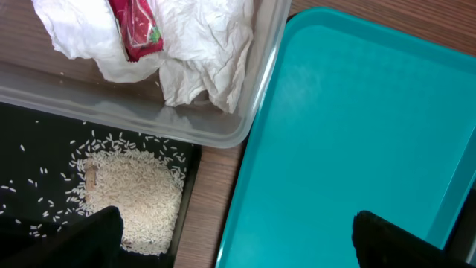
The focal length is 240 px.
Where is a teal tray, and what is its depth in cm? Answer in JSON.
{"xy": [362, 142], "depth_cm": 29.9}
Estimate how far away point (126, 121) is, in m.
0.174
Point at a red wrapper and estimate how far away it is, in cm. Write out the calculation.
Position in the image: (143, 41)
Edge pixels: (119, 31), (154, 20)
Size in the image = sqrt((154 - 119)**2 + (31 - 20)**2) = 37 px
Real size ~ 3.3 cm
Depth = focal length * real size / size in the image = 240 * 3.3 / 37 = 21.4 cm
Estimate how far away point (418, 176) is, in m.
0.318
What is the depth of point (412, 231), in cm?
33.5
